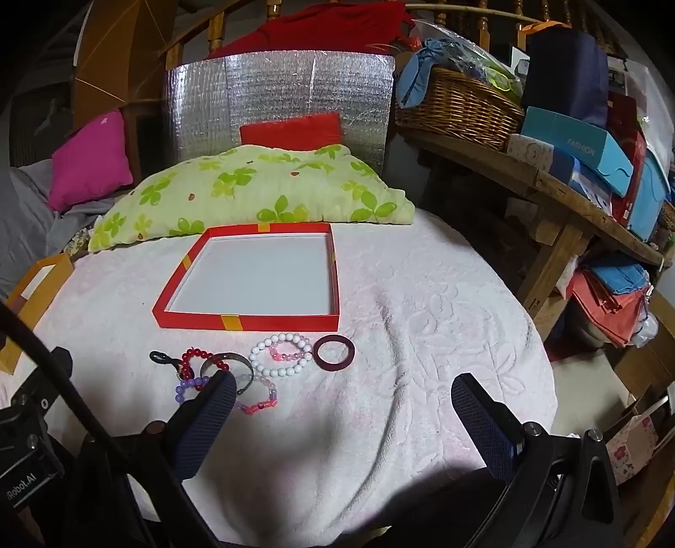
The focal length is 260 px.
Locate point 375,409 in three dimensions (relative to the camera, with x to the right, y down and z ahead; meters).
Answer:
(0.037, 0.122, 0.262)

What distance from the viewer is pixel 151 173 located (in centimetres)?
83.8

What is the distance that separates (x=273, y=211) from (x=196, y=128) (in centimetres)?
79.1

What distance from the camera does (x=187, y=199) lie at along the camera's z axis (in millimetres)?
506

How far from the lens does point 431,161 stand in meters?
1.029

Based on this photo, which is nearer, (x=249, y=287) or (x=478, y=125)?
(x=249, y=287)

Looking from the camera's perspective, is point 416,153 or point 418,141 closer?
point 418,141

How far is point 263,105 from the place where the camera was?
82.8cm

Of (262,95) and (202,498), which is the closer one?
(202,498)

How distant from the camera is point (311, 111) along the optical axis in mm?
871

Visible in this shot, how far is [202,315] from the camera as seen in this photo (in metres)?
0.311

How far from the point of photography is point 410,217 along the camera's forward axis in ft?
2.042

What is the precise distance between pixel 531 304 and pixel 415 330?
1.541 ft

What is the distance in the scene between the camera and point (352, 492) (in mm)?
196

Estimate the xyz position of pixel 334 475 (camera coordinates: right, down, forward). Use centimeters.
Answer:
(-0.7, 17.2, 20.8)

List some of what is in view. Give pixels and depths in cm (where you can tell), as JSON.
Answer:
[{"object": "white bead bracelet", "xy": [279, 371]}, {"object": "black clip", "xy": [163, 357], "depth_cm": 27.8}, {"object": "wooden bench", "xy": [570, 202]}, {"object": "metal bangle", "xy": [230, 361]}, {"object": "purple bead bracelet", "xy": [187, 384]}, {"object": "dark red ring bangle", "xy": [334, 347]}]

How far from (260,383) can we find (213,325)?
11.2 cm

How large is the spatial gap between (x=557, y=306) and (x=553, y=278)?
296 mm
